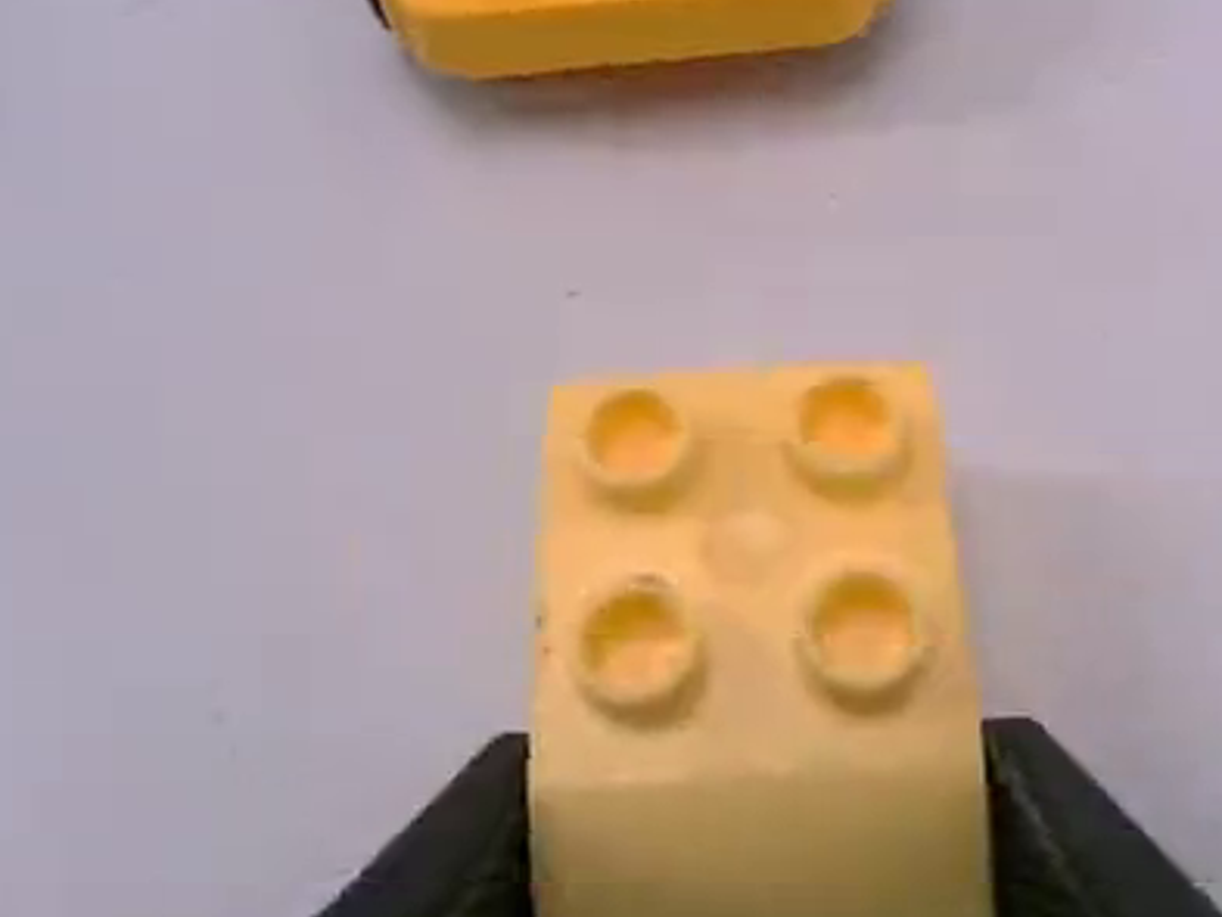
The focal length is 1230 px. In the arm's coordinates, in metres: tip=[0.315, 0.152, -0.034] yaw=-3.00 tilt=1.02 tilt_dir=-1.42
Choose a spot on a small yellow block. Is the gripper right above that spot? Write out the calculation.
Small yellow block: at (763, 884)
Where the gripper would land: (771, 797)
Error right in the picture ≈ 0.000 m
Error up in the picture ≈ -0.008 m
Picture right, in the arm's axes = (cos(yaw), sin(yaw)) = (cos(-3.00), sin(-3.00)) = (-0.990, -0.141)
Picture up, in the arm's axes = (-sin(yaw), cos(yaw)) = (0.141, -0.990)
Move = error right × picture right + error up × picture up = 0.000 × (-0.990, -0.141) + (-0.008) × (0.141, -0.990) = (-0.001, 0.008) m
Goal = tip + move = (0.315, 0.152) + (-0.001, 0.008) = (0.314, 0.160) m
Length of the move = √((-0.001)² + 0.008²) = 0.008 m
Lined up (within 0.02 m)? 0.008 < 0.02, so yes
